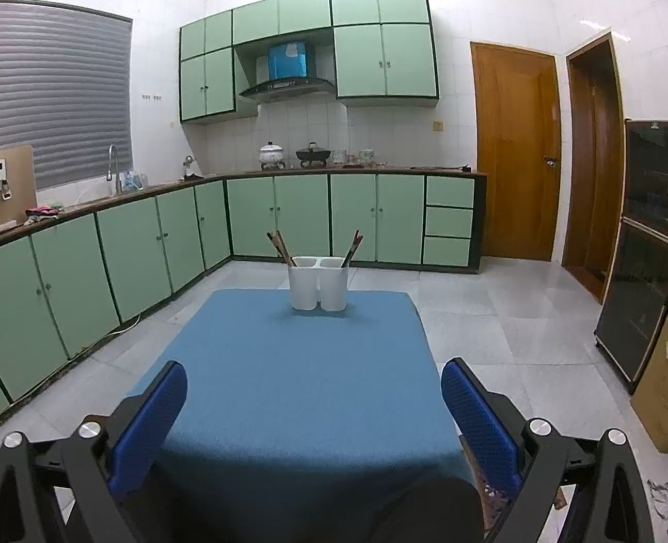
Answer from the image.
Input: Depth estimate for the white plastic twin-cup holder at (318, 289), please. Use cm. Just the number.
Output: 80.2
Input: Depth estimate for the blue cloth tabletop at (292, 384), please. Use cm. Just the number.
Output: 54.7
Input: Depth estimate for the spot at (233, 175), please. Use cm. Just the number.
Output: 254.0
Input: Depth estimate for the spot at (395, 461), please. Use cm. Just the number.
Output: 38.4
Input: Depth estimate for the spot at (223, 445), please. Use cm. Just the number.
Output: 40.3
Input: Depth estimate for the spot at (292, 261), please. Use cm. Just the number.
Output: 77.4
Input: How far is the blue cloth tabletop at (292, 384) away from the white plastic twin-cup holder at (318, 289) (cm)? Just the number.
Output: 30.3
